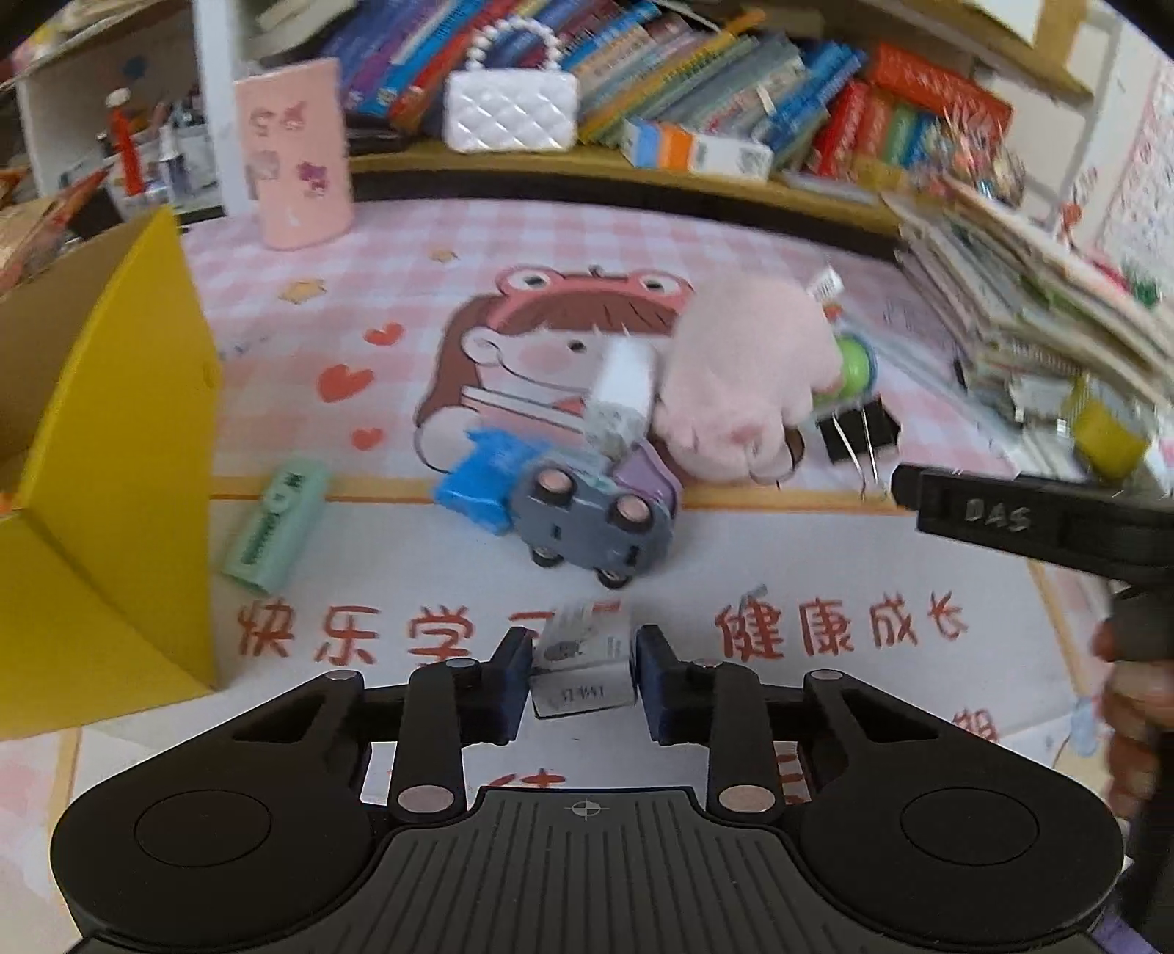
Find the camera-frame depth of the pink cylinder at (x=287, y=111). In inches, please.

11.6

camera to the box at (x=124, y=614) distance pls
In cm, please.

12.3

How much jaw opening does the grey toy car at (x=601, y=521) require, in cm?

6.4

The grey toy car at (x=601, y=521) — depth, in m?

0.201

